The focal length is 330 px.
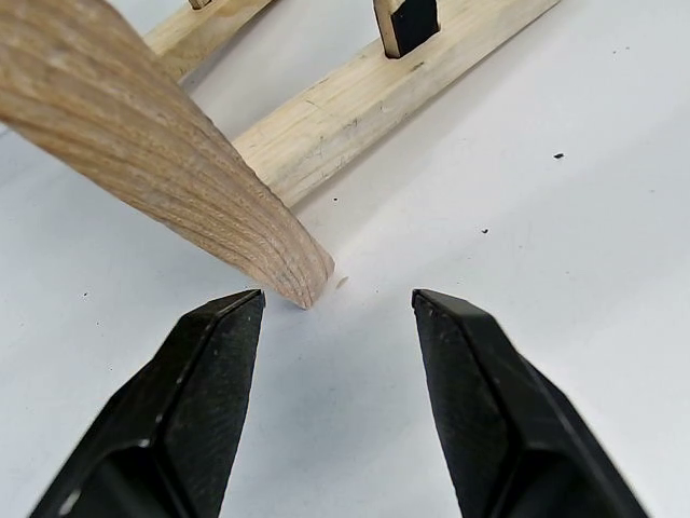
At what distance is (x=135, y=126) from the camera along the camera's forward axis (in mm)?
66

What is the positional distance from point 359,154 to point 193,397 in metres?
0.141

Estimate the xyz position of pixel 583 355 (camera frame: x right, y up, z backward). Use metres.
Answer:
(0.082, -0.025, -0.110)

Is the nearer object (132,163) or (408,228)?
(132,163)

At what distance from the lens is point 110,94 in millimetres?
61

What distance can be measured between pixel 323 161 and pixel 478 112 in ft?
0.260

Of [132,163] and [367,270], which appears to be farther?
[367,270]

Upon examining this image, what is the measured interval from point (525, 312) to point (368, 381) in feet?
0.207

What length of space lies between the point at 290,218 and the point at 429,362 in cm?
6.2

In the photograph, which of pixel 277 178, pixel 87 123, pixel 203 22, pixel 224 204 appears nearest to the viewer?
pixel 87 123

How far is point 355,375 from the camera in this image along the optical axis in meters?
0.123

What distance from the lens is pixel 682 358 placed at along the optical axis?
10.3cm

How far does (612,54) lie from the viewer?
0.153m

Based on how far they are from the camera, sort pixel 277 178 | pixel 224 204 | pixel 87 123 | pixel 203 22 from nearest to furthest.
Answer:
pixel 87 123 < pixel 224 204 < pixel 277 178 < pixel 203 22

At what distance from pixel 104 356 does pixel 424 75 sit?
196mm

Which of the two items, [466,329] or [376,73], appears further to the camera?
[376,73]

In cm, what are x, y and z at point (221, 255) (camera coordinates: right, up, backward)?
(-3.4, 0.7, -9.3)

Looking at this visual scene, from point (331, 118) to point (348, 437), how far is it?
0.130 m

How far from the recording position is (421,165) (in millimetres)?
155

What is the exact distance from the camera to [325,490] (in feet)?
0.356

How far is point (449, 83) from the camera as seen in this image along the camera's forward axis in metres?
0.159

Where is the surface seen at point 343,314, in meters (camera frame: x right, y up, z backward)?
(0.001, -0.014, -0.135)

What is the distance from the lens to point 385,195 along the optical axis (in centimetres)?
15.4
